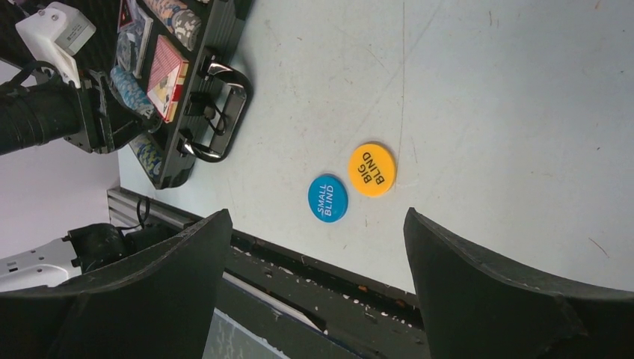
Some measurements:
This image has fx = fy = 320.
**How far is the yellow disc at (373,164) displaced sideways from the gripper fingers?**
5 centimetres to the right

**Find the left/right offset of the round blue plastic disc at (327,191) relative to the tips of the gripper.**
1 centimetre to the right

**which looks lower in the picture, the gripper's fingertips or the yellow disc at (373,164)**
the gripper's fingertips

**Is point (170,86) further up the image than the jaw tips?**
yes

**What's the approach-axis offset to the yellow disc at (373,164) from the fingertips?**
12 centimetres

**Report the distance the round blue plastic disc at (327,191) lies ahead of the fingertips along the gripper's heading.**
12 centimetres

